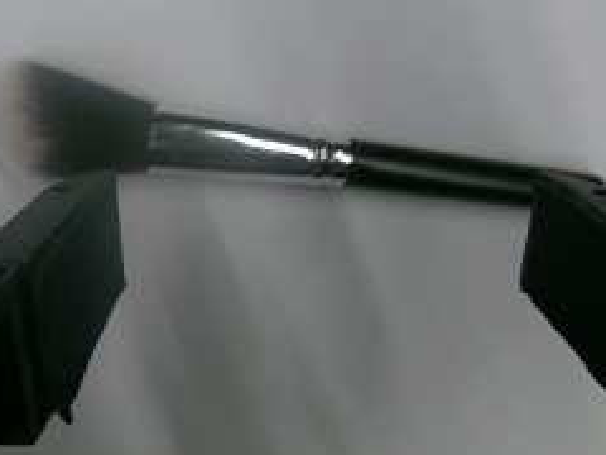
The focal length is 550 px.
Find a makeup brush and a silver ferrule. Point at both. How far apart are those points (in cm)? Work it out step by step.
Makeup brush: at (77, 127), depth ≈ 11.2 cm
Silver ferrule: at (198, 145), depth ≈ 12.1 cm
Difference across the image ≈ 2.4 cm
Depth difference = 12.1 - 11.2 = 0.9 cm
Distance = √(difference across the image² + depth difference²) = √(2.4² + 0.9²) = 2.6 cm
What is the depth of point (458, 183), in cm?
13.4
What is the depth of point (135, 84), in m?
0.130
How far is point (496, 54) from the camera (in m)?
0.147
